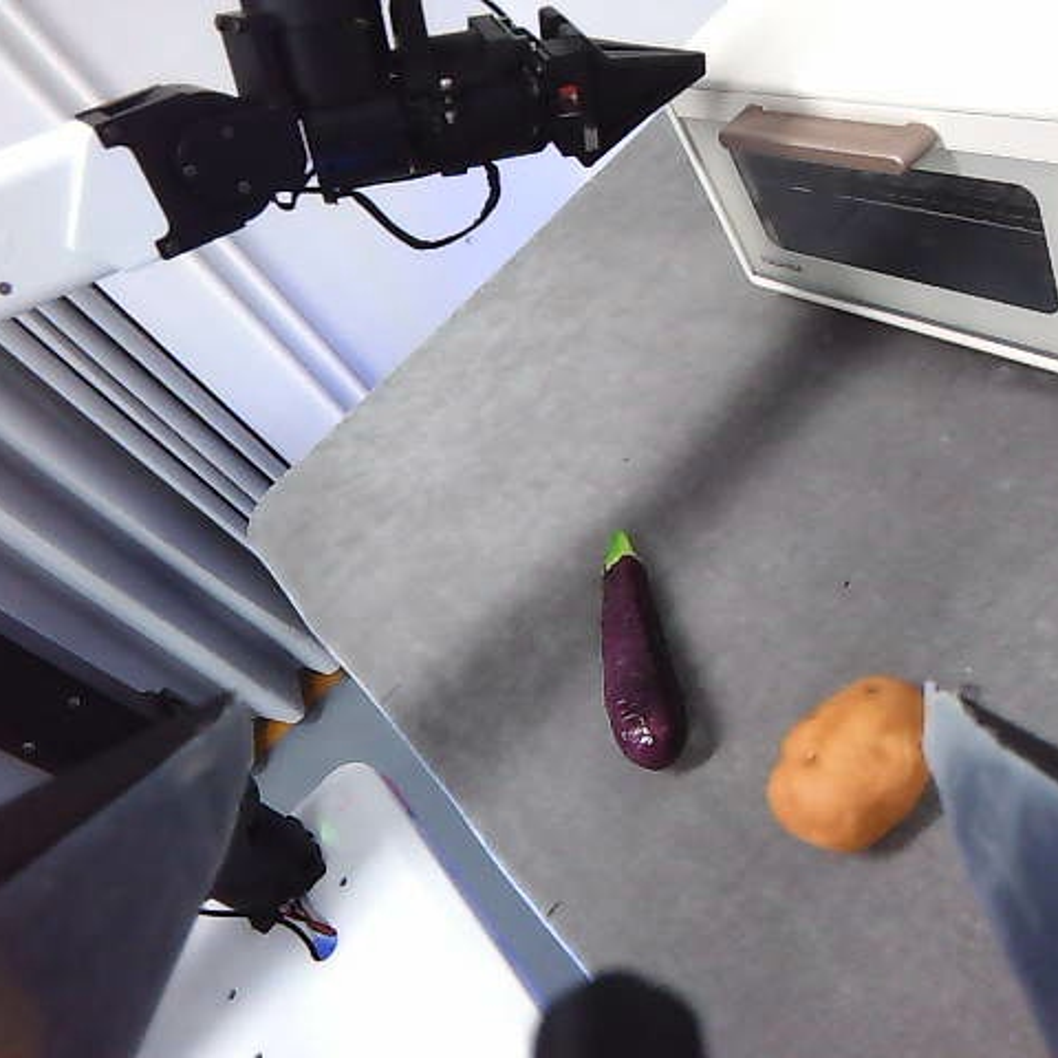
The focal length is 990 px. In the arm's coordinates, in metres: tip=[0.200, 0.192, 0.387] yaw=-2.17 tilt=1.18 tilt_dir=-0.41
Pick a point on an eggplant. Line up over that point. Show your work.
Eggplant: at (638, 653)
Where the gripper would land: below the picture
Gap right in the picture ~ -0.120 m
Gap up in the picture ~ 0.274 m
Picture right, in the arm's axes = (cos(yaw), sin(yaw)) = (cos(-2.17), sin(-2.17)) = (-0.564, -0.826)
Picture up, in the arm's axes = (-sin(yaw), cos(yaw)) = (0.826, -0.564)
Move = gap right * picture right + gap up * picture up = -0.120 * (-0.564, -0.826) + 0.274 * (0.826, -0.564) = (0.294, -0.055) m
New position = tip + move = (0.200, 0.192) + (0.294, -0.055) = (0.494, 0.137) m
Distance to move = sqrt(0.294**2 + (-0.055)**2) = 0.299 m
Lined up before the move (within 0.02 m)? 0.299 >= 0.02, so no
